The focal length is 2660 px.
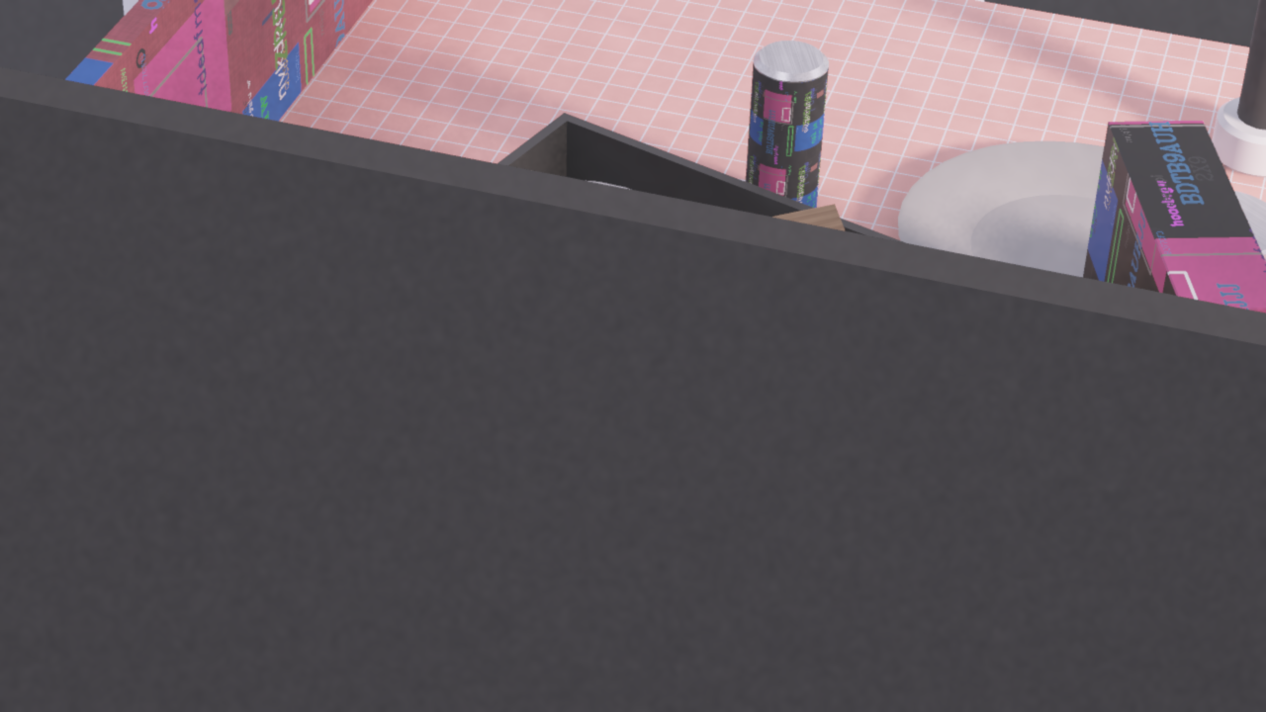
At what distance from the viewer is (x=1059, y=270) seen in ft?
6.195

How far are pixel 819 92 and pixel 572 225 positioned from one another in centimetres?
88.3

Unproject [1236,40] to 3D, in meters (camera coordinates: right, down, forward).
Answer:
(0.869, -0.455, 3.827)

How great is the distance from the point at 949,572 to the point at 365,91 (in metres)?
1.110

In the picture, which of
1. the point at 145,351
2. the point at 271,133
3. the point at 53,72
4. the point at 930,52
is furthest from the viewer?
the point at 53,72

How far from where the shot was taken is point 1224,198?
1457 mm

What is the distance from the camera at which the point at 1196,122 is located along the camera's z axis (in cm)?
151.9

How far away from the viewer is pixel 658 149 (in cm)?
186.8

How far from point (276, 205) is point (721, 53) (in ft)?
3.679

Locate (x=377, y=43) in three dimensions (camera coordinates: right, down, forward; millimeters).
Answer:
(-204, -249, 2118)

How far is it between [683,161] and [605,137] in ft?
0.207

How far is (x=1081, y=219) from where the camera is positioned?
1941mm

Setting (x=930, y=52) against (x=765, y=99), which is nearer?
(x=765, y=99)

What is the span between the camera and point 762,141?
6.164 ft

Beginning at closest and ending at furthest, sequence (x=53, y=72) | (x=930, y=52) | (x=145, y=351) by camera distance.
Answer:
(x=145, y=351)
(x=930, y=52)
(x=53, y=72)

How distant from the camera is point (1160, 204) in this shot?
145.0 centimetres

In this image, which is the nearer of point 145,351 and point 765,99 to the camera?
point 145,351

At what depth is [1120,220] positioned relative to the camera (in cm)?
149.4

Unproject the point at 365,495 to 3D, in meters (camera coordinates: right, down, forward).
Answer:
(-0.112, 0.058, 1.111)

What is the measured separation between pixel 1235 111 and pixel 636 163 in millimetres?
474

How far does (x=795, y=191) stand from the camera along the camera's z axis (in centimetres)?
189.7

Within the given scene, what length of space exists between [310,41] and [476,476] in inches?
40.40
